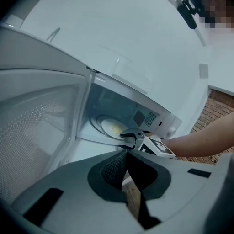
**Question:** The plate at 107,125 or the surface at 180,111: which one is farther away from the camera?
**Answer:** Farther: the surface at 180,111

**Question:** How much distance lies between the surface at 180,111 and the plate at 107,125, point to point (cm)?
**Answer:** Just about 96.2 cm.

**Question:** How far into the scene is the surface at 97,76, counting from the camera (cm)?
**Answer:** It's about 16.1 cm away.

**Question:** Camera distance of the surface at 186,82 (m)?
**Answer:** Around 0.519 m.

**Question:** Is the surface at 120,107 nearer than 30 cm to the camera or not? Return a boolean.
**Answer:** False

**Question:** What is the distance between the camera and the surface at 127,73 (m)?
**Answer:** 0.434 m, roughly.

